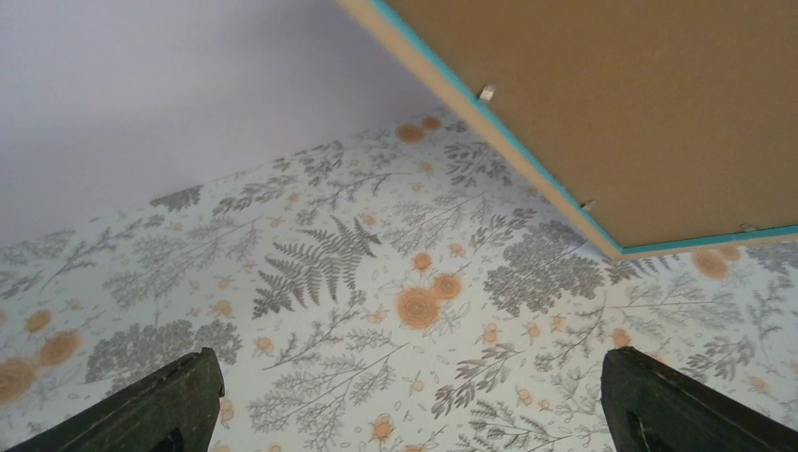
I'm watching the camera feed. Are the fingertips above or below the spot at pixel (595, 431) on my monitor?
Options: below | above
above

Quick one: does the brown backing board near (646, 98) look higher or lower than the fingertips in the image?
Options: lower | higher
higher

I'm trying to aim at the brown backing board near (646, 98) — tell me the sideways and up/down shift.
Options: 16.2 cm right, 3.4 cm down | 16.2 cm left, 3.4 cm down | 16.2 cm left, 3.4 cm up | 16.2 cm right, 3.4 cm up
16.2 cm right, 3.4 cm up

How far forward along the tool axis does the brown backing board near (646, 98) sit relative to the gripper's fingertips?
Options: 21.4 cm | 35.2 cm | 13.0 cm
21.4 cm

